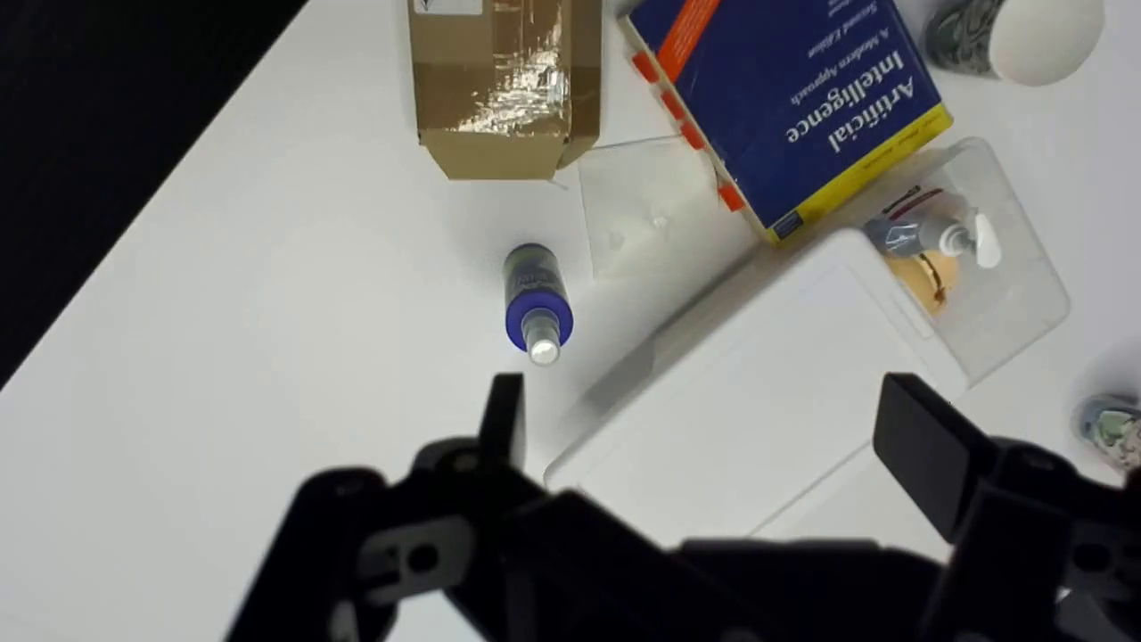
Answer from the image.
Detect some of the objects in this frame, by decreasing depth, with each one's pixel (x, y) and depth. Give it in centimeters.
- clear plastic container: [990, 316], 60.5 cm
- orange round object: [931, 276], 57.1 cm
- blue textbook: [797, 106], 54.8 cm
- brown cardboard box: [504, 89], 50.7 cm
- blue spray bottle: [539, 320], 46.9 cm

